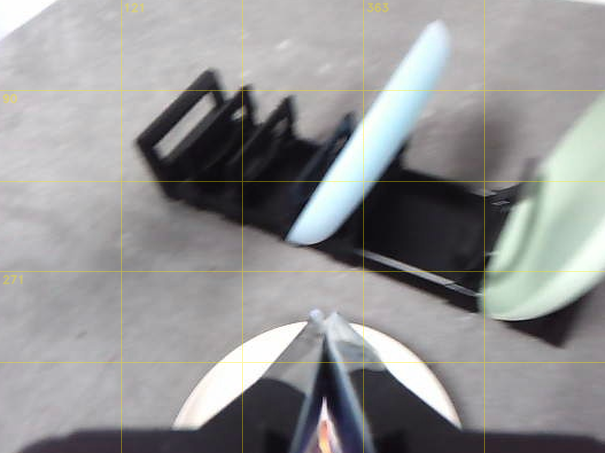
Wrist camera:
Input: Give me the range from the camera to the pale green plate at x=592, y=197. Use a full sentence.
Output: The estimated depth of the pale green plate at x=592, y=197 from the camera is 350 millimetres.
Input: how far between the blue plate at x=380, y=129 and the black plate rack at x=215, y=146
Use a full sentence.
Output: Going straight from the blue plate at x=380, y=129 to the black plate rack at x=215, y=146 covers 251 millimetres.
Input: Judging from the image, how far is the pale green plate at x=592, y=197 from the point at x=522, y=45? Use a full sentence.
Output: In the real scene, the pale green plate at x=592, y=197 and the point at x=522, y=45 are separated by 326 millimetres, point to point.
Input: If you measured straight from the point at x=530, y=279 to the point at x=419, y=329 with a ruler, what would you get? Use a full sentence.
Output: The estimated distance from the point at x=419, y=329 to the point at x=530, y=279 is 95 millimetres.
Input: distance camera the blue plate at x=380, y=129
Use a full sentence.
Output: The photo places the blue plate at x=380, y=129 at a depth of 315 millimetres.
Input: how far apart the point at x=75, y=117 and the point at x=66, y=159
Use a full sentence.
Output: The point at x=75, y=117 and the point at x=66, y=159 are 75 millimetres apart.
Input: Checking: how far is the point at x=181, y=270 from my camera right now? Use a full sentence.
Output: The camera sees the point at x=181, y=270 at a depth of 487 millimetres.
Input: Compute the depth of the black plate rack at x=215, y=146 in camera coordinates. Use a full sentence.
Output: Relative to the camera, the black plate rack at x=215, y=146 sits at a depth of 526 millimetres.
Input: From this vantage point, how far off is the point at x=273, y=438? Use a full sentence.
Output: The point at x=273, y=438 is at a depth of 65 millimetres.
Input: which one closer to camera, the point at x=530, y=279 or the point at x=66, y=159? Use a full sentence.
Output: Comparing the point at x=530, y=279 and the point at x=66, y=159, the smaller distance from the camera belongs to the point at x=530, y=279.
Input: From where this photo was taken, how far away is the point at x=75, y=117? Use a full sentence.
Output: The point at x=75, y=117 appears at a camera distance of 655 millimetres.
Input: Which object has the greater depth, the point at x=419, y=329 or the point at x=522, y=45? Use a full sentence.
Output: Comparing the point at x=522, y=45 and the point at x=419, y=329, the more distant object is the point at x=522, y=45.
